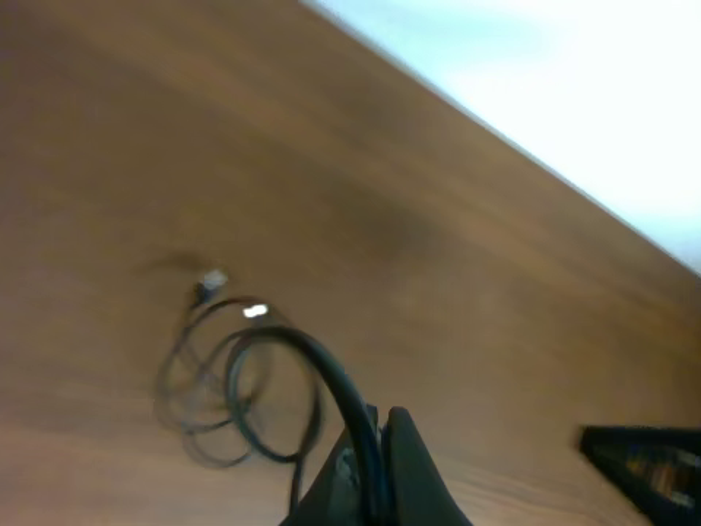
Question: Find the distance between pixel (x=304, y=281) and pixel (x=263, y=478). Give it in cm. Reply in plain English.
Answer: Close to 17.0 cm.

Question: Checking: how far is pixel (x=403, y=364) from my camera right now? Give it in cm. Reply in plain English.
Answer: It's roughly 47.6 cm from the lens.

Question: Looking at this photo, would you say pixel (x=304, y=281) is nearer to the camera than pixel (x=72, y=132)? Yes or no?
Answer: no

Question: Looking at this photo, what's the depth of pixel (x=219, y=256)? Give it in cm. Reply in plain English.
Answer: Its depth is about 40.8 cm.

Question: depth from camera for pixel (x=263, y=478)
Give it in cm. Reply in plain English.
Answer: I'd say 40.1 cm.

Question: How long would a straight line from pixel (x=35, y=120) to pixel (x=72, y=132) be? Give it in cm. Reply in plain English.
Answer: It comes to 2.3 cm.

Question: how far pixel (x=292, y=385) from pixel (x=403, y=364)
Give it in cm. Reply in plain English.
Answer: Just about 11.7 cm.

